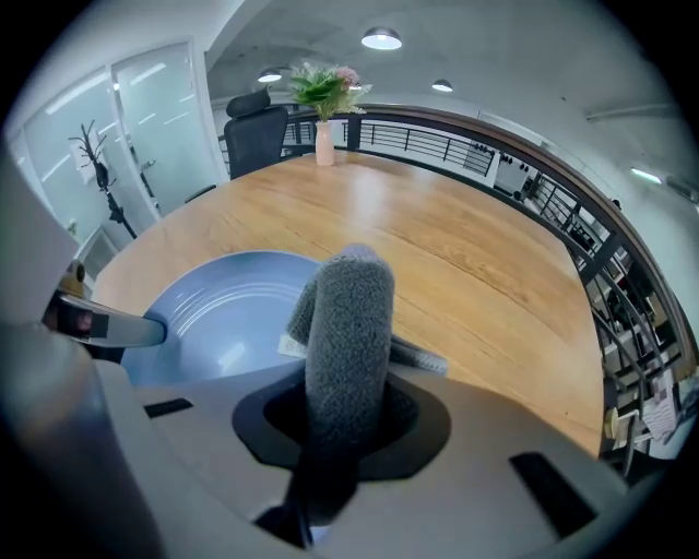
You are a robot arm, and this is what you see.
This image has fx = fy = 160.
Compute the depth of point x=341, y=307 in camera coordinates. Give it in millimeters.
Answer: 68 mm
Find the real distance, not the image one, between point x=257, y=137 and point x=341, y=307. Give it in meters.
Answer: 1.280 m
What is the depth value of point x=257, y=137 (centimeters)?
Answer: 77.3 cm
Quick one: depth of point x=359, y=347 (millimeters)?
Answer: 64 mm
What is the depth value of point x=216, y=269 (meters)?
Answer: 0.143 m
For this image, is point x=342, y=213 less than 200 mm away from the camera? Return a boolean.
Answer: false
